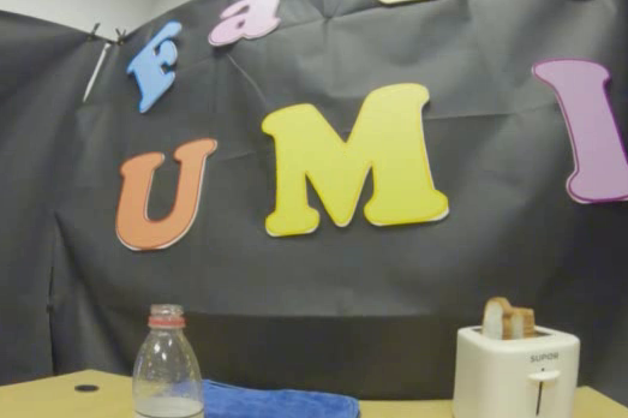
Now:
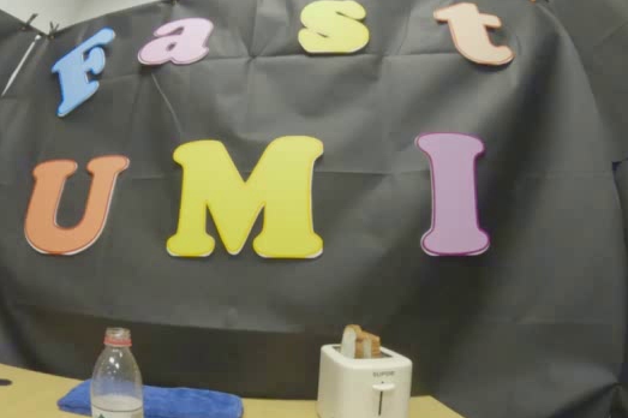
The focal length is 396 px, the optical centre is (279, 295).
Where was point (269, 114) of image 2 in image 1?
[360, 69]
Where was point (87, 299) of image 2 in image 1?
[184, 295]
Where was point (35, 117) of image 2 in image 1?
[117, 118]
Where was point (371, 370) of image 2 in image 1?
[527, 354]
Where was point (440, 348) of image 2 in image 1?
[603, 323]
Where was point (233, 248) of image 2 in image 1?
[342, 218]
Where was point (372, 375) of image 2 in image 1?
[529, 360]
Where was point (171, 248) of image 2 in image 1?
[271, 227]
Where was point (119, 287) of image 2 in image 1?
[218, 278]
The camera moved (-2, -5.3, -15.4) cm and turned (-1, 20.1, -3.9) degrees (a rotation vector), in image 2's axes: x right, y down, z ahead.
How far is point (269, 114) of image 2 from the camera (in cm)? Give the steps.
In image 1: (360, 69)
Lens distortion: too large to triangulate
Depth ≈ 86.4 cm
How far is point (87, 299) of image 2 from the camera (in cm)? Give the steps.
In image 1: (184, 295)
Lens distortion: too large to triangulate
Depth ≈ 89.6 cm
